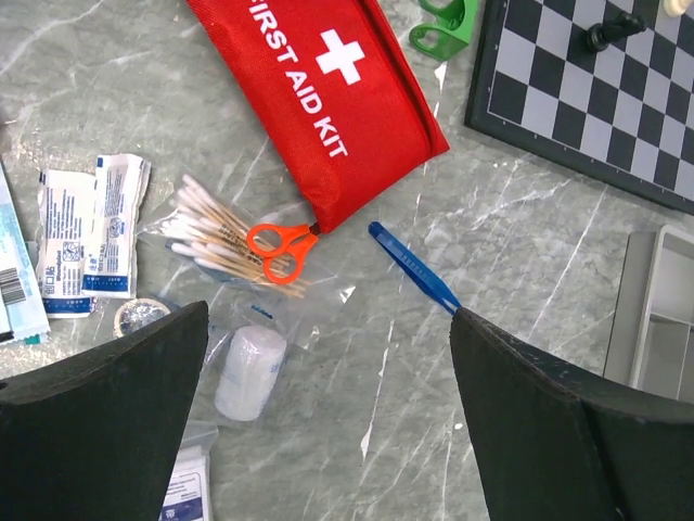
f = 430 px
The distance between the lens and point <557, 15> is 36 centimeters.
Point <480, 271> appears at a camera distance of 37 centimeters.
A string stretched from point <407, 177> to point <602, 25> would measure 23 centimeters.
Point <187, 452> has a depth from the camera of 27 centimeters.
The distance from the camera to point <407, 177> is 33 centimeters.
